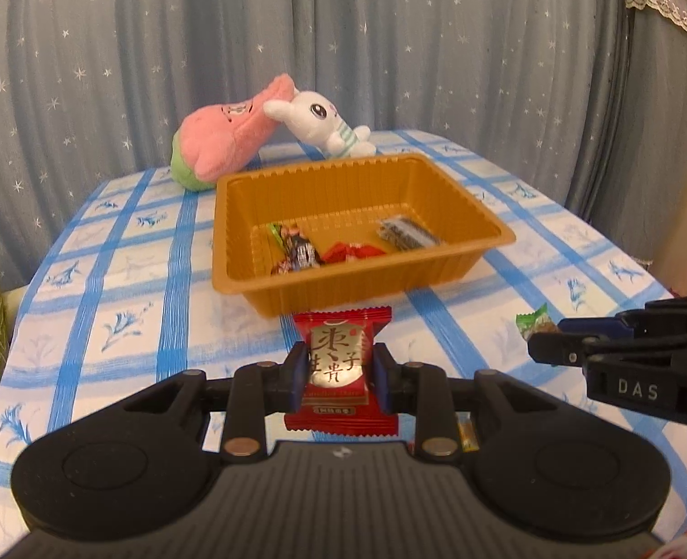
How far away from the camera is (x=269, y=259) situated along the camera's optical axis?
1.186 feet

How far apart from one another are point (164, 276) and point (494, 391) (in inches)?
14.08

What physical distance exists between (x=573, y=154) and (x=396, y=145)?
80.2 cm

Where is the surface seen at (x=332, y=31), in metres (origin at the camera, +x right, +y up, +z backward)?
(-0.025, 0.556, -0.611)

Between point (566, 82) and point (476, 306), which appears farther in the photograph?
point (566, 82)

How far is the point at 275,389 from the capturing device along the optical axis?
9.4cm

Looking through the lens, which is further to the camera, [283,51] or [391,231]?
[283,51]

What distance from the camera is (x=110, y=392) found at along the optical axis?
22.4 cm

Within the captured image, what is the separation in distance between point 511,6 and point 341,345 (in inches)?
45.13

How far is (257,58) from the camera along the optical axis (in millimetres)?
566

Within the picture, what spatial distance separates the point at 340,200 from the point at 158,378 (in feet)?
0.98

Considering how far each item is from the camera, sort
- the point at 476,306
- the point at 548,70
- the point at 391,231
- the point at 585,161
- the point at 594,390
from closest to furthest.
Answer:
1. the point at 594,390
2. the point at 476,306
3. the point at 391,231
4. the point at 548,70
5. the point at 585,161

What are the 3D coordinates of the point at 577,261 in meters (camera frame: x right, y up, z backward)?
(0.300, 0.020, -0.356)

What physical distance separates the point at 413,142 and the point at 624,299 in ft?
1.79

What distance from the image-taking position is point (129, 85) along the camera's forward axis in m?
0.53

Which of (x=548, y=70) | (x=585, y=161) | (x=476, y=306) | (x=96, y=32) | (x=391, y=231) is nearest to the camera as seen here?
(x=476, y=306)

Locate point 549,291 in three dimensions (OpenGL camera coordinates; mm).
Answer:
(224, -15, -318)

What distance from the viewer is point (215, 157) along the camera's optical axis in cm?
43.2

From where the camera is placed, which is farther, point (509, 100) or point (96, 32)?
point (509, 100)

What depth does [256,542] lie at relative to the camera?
38mm

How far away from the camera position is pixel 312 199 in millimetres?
416

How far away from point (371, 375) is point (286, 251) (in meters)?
0.23

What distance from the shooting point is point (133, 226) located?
0.43 meters
